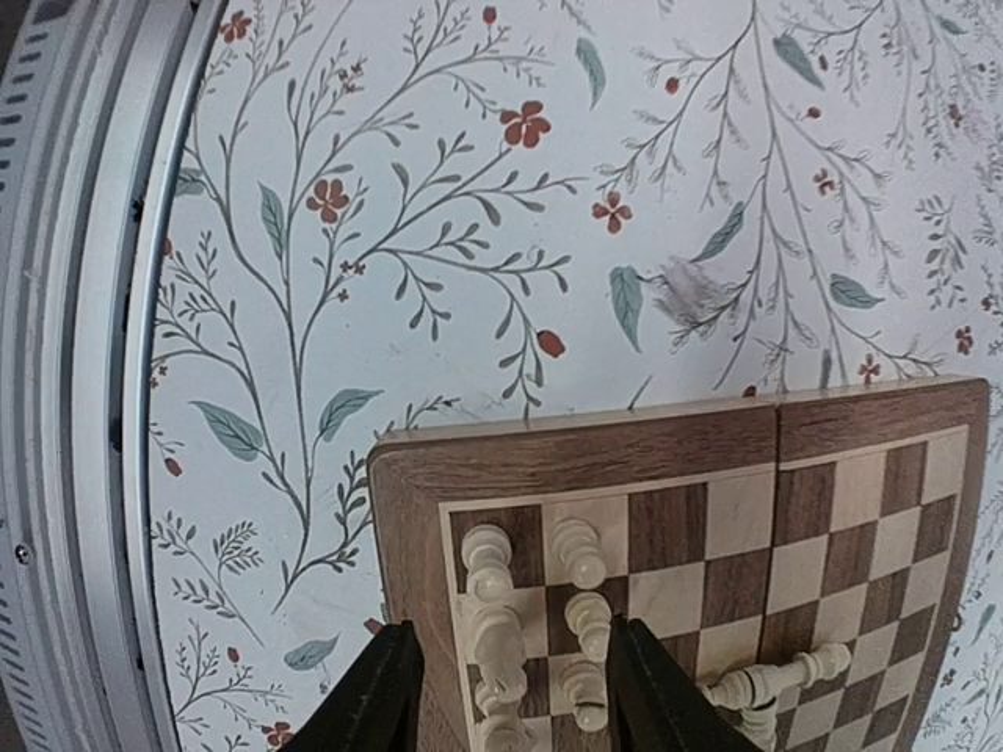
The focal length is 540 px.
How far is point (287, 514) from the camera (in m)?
0.188
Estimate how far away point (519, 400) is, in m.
0.192
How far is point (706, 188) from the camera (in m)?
0.191
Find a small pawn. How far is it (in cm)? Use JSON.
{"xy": [575, 549], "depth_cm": 16.2}
